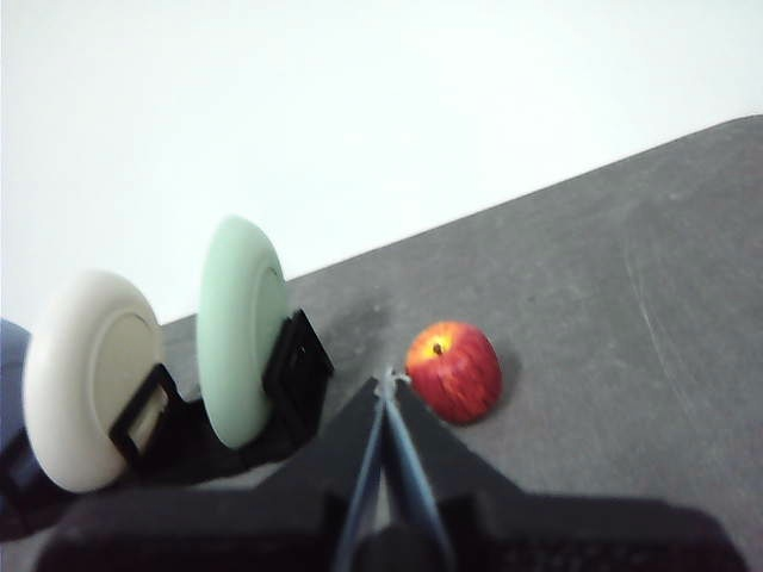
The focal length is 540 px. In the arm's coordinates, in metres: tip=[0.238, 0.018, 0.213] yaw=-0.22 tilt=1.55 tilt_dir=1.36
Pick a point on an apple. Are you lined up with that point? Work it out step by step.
Apple: pixel (451, 360)
Where the gripper would land if lowered vertically: below the picture
Offset right in the picture ~ -0.002 m
Offset up in the picture ~ 0.227 m
Picture right, in the arm's axes = (cos(yaw), sin(yaw)) = (cos(-0.22), sin(-0.22)) = (0.976, -0.218)
Picture up, in the arm's axes = (-sin(yaw), cos(yaw)) = (0.218, 0.976)
Move = offset right * picture right + offset up * picture up = -0.002 * (0.976, -0.218) + 0.227 * (0.218, 0.976) = (0.048, 0.222) m
New position = tip + move = (0.238, 0.018) + (0.048, 0.222) = (0.286, 0.240) m
Distance to move = sqrt(0.048**2 + 0.222**2) = 0.227 m
Lined up (within 0.02 m)? 0.227 >= 0.02, so no
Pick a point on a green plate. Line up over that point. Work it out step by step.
Green plate: pixel (242, 304)
Where the gripper would land if lowered vertically: below the picture
Offset right in the picture ~ -0.137 m
Offset up in the picture ~ 0.257 m
Picture right, in the arm's axes = (cos(yaw), sin(yaw)) = (cos(-0.22), sin(-0.22)) = (0.976, -0.218)
Picture up, in the arm's axes = (-sin(yaw), cos(yaw)) = (0.218, 0.976)
Move = offset right * picture right + offset up * picture up = -0.137 * (0.976, -0.218) + 0.257 * (0.218, 0.976) = (-0.078, 0.281) m
New position = tip + move = (0.238, 0.018) + (-0.078, 0.281) = (0.160, 0.299) m
Distance to move = sqrt((-0.078)**2 + 0.281**2) = 0.292 m
Lined up to begin with (within 0.02 m)? 0.292 >= 0.02, so no
